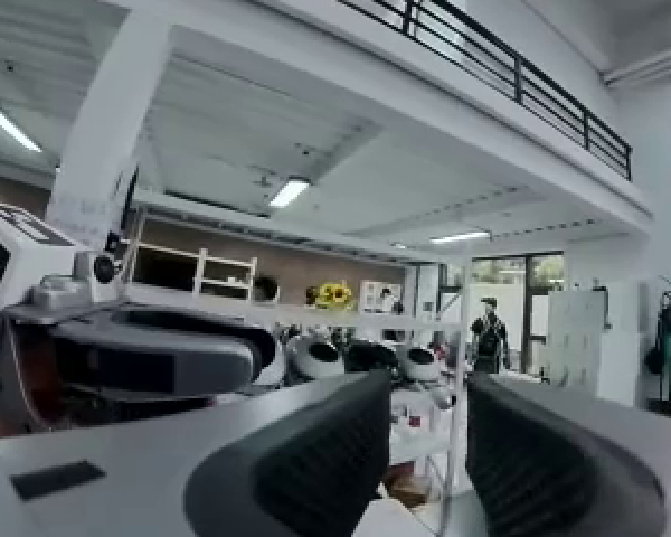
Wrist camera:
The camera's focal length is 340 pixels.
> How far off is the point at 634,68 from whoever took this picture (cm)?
303 cm
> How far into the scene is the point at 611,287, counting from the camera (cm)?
348 cm
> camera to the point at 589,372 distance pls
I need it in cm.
351 cm
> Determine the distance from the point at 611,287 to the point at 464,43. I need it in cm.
362 cm
